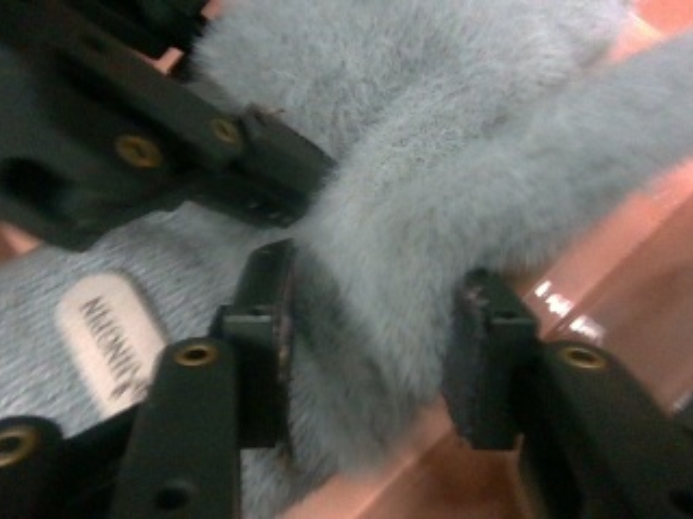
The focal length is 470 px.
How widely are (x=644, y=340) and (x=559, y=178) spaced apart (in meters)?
0.09

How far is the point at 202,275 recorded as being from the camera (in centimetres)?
12.0

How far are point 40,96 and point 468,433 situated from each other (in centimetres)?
8.4

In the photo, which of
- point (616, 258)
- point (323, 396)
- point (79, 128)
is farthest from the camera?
point (616, 258)

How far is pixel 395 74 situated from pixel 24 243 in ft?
0.47

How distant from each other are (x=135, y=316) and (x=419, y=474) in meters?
0.09

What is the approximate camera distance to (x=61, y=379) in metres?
0.11

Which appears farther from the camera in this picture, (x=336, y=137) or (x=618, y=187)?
(x=336, y=137)

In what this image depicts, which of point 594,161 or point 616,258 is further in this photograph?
point 616,258

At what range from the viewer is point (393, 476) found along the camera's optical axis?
142mm

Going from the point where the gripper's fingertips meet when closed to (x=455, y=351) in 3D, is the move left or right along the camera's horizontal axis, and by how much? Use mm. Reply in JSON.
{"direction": "right", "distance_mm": 19}

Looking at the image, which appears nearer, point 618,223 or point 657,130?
point 657,130

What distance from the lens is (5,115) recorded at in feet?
0.20

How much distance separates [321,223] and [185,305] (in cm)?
4.0

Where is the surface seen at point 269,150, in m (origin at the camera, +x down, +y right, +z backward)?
(-0.024, -0.017, -0.102)

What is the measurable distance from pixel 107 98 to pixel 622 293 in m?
0.15

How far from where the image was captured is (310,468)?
0.11m

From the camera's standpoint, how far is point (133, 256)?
0.12 m

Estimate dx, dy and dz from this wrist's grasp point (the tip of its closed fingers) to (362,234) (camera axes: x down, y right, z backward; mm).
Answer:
(-12, 3, 0)

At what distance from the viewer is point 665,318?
6.02 inches

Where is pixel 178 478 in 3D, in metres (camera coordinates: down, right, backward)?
(0.022, -0.017, -0.046)

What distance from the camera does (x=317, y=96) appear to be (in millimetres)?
124

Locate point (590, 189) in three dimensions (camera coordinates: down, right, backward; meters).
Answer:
(-0.013, 0.046, -0.092)

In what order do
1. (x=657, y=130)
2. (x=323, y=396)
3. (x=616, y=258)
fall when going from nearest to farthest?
1. (x=657, y=130)
2. (x=323, y=396)
3. (x=616, y=258)

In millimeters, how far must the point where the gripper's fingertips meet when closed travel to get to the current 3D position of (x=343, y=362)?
20

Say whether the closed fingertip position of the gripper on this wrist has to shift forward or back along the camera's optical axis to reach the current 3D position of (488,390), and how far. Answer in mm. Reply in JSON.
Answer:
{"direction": "back", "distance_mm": 35}

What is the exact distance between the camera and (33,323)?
11.0 cm
